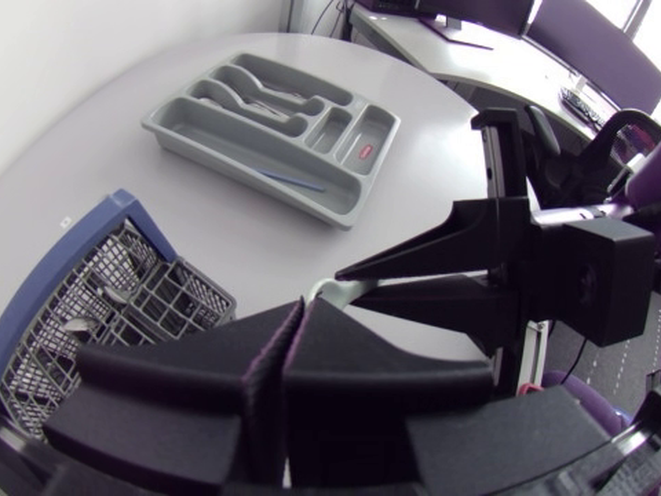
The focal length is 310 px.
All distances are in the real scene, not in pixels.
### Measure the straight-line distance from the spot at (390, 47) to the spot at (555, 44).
Approximately 149.6 cm

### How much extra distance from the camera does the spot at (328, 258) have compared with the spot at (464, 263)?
Approximately 26.9 cm

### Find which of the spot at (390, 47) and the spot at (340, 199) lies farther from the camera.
The spot at (390, 47)

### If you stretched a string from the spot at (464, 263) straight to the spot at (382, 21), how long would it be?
Approximately 118.4 cm

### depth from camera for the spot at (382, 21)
Approximately 93.9 cm

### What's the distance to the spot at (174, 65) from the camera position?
Approximately 56.9 cm

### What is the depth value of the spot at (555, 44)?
Approximately 132.9 cm

